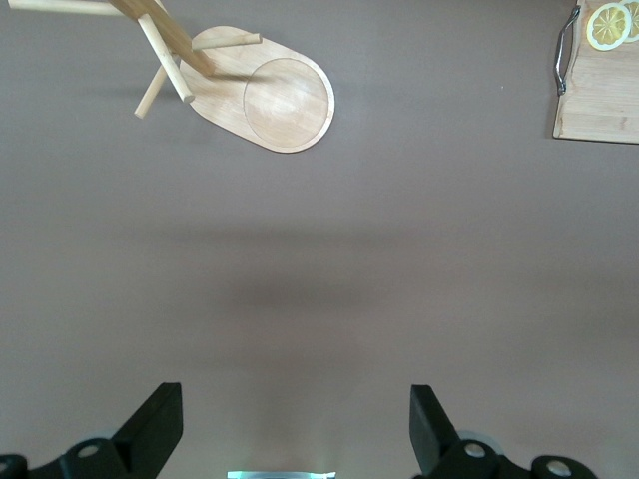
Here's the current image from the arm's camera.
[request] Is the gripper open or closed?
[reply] Open
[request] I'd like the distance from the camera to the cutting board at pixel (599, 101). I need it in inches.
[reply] 21.9
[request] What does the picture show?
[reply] A wooden stand with pegs and a wooden board with lemon slices sit on a grey surface, with two black gripper fingers at the bottom edge.
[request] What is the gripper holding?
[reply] Nothing
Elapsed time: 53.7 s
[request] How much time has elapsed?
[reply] The elapsed time is 53.7 s.
